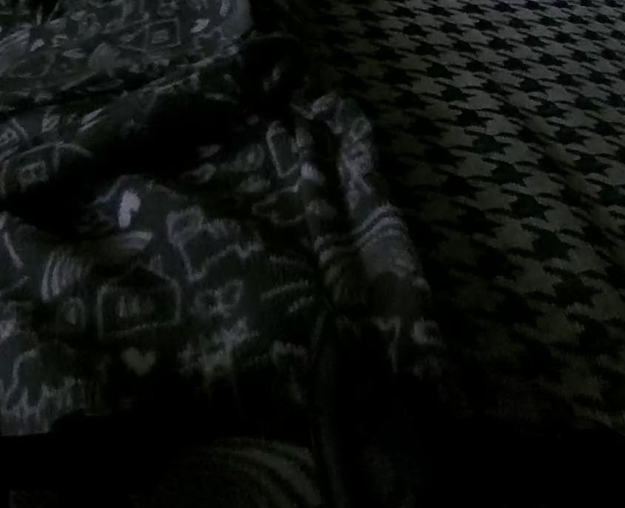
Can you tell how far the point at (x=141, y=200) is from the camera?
Looks like 0.221 m.

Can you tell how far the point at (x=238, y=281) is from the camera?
Looks like 0.191 m.

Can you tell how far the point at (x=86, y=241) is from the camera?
Looks like 0.213 m.

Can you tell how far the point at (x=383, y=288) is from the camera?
Looks like 0.186 m.

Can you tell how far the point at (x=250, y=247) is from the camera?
Looks like 0.195 m.

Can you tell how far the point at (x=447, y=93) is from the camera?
Looks like 0.286 m.

